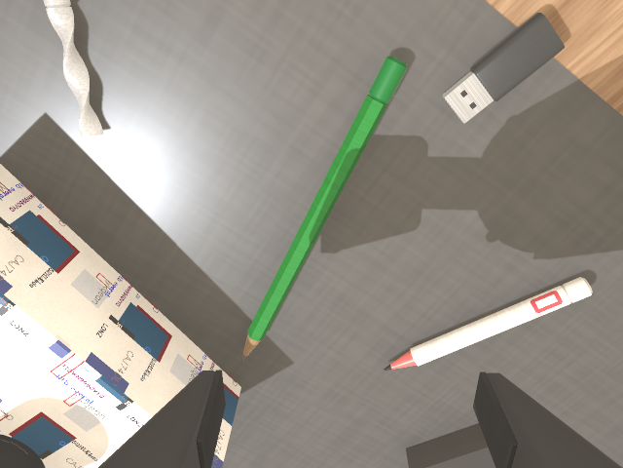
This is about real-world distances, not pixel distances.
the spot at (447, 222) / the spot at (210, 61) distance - 107 millimetres
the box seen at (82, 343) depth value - 169 millimetres
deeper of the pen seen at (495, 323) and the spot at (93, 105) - the pen seen at (495, 323)
